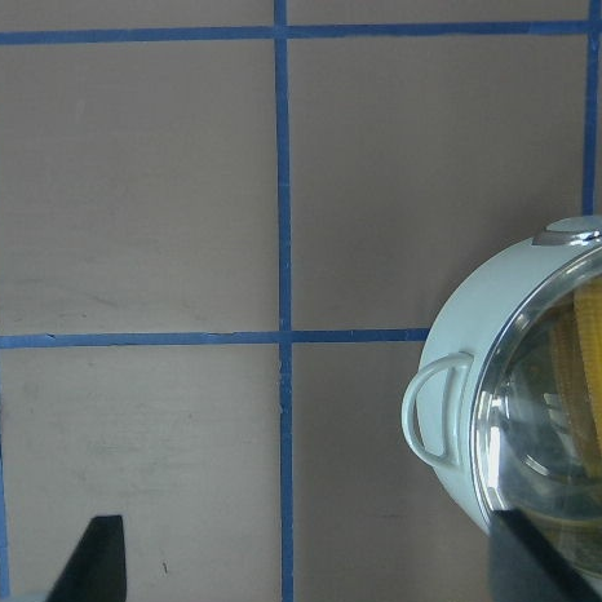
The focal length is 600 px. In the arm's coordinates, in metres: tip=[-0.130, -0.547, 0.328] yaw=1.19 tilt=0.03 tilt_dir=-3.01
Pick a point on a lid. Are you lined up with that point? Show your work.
Lid: at (571, 381)
Going straight down, the gripper lands at: (277, 351)
Error right in the image ≈ 0.219 m
Error up in the image ≈ -0.019 m
Image right, in the arm's axes = (cos(yaw), sin(yaw)) = (cos(1.19), sin(1.19)) = (0.372, 0.928)
Image up, in the arm's axes = (-sin(yaw), cos(yaw)) = (-0.928, 0.372)
Move = error right × image right + error up × image up = 0.219 × (0.372, 0.928) + (-0.019) × (-0.928, 0.372) = (0.099, 0.196) m
Target = tip + move = (-0.130, -0.547) + (0.099, 0.196) = (-0.031, -0.351) m
Length of the move = √(0.099² + 0.196²) = 0.220 m
Lined up (within 0.02 m)? 0.220 ≥ 0.02, so no
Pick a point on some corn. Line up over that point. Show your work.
Corn: at (566, 352)
Going straight down, the gripper lands at: (277, 351)
Error right in the image ≈ 0.213 m
Error up in the image ≈ 0.004 m
Image right, in the arm's axes = (cos(yaw), sin(yaw)) = (cos(1.19), sin(1.19)) = (0.372, 0.928)
Image up, in the arm's axes = (-sin(yaw), cos(yaw)) = (-0.928, 0.372)
Move = error right × image right + error up × image up = 0.213 × (0.372, 0.928) + 0.004 × (-0.928, 0.372) = (0.076, 0.199) m
Target = tip + move = (-0.130, -0.547) + (0.076, 0.199) = (-0.054, -0.348) m
Length of the move = √(0.076² + 0.199²) = 0.213 m
Already lined up (within 0.02 m)? 0.213 ≥ 0.02, so no
